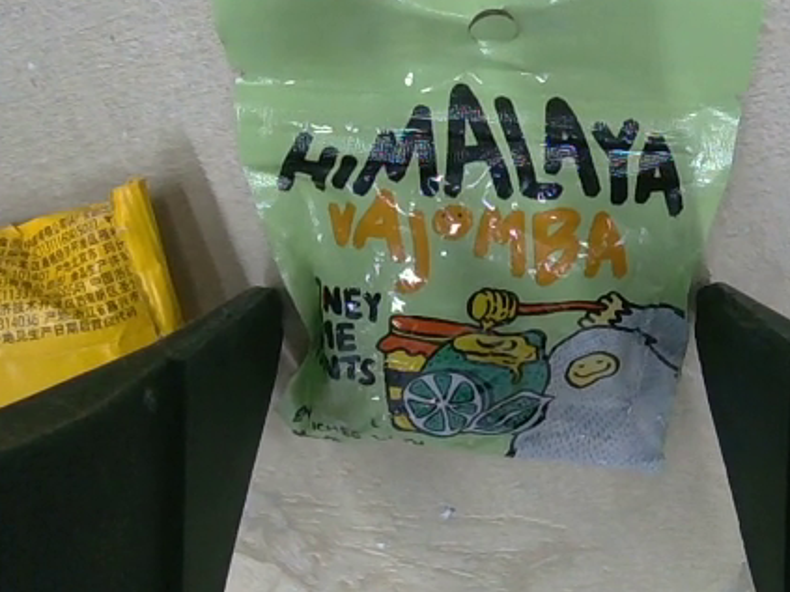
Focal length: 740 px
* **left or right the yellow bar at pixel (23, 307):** left
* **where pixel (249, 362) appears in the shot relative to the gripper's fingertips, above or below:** below
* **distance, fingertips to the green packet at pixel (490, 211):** 3.3 centimetres
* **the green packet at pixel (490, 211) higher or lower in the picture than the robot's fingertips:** higher
